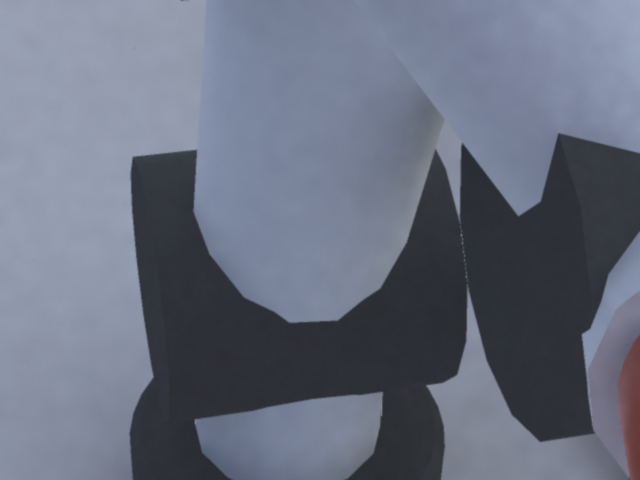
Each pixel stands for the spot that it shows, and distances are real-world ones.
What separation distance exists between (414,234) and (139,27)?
428 mm

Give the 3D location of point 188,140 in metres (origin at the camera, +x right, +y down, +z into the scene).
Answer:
(-0.071, -0.054, 0.787)

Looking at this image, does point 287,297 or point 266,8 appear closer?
point 266,8

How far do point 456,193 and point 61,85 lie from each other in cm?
23.6

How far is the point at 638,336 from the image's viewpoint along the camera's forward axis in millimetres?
311

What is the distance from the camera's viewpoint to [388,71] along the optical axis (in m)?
0.370

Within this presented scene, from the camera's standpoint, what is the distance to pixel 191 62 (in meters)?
0.847

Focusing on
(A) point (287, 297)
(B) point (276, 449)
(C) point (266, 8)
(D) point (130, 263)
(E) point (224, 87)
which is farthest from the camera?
(D) point (130, 263)

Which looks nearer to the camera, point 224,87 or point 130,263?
point 224,87

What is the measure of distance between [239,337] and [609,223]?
0.186 m

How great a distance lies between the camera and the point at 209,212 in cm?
46.0

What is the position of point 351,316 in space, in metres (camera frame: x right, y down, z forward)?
(0.011, 0.026, 0.489)

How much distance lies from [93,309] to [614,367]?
39.9 cm

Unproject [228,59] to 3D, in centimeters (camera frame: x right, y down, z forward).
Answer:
(-2.4, -4.8, 38.8)

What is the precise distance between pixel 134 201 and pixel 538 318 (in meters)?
0.218

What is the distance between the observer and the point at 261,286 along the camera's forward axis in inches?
18.51

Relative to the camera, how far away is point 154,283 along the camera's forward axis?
0.493 metres

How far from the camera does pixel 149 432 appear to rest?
573 millimetres

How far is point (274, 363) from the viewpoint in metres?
0.490

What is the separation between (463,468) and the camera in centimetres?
61.0

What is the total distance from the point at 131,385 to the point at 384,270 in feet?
0.663

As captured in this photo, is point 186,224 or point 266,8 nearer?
point 266,8

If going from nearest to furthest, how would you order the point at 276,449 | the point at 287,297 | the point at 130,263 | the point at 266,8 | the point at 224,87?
the point at 266,8
the point at 224,87
the point at 287,297
the point at 276,449
the point at 130,263
